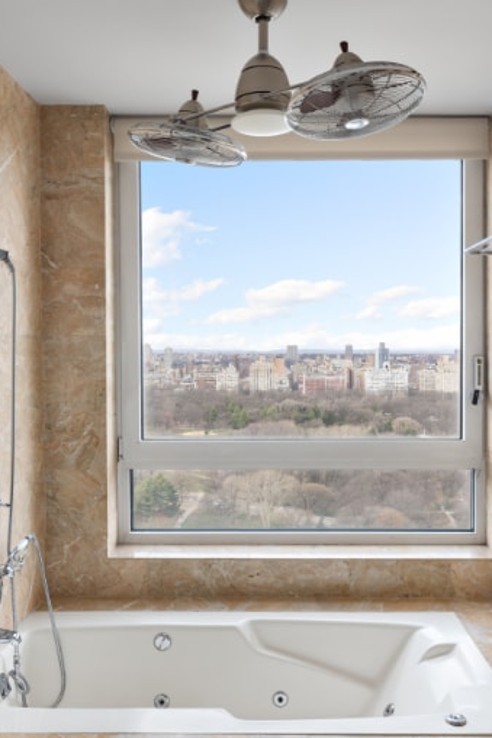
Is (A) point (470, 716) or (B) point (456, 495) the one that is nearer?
(A) point (470, 716)

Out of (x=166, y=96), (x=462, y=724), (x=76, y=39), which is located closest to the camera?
(x=462, y=724)

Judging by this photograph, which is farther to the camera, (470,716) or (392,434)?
(392,434)

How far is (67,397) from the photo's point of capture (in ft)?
8.83

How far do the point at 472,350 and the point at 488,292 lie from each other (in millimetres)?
241

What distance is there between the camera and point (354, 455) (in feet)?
9.20

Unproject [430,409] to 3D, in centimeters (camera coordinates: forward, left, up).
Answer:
(283, -76, -17)

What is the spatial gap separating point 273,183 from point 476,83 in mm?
856

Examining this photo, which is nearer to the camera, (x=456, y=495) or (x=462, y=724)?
(x=462, y=724)

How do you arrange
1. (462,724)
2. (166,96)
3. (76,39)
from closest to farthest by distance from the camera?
(462,724), (76,39), (166,96)

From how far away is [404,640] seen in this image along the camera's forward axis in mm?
2362

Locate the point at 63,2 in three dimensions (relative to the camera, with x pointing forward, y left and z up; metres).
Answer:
(1.86, 0.48, 0.98)

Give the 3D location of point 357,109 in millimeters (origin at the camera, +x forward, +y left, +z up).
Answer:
(1499, -242, 562)

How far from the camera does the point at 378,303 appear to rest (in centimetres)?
283

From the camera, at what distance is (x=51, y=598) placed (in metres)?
2.68

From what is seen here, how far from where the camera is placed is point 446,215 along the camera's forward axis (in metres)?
2.82

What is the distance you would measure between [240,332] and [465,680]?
1.51m

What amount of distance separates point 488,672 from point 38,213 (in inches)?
86.1

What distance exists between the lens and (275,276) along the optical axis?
285cm

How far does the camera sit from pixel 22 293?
98.4 inches

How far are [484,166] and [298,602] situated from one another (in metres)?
1.86

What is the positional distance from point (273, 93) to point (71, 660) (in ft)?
6.38

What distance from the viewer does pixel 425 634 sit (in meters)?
2.30
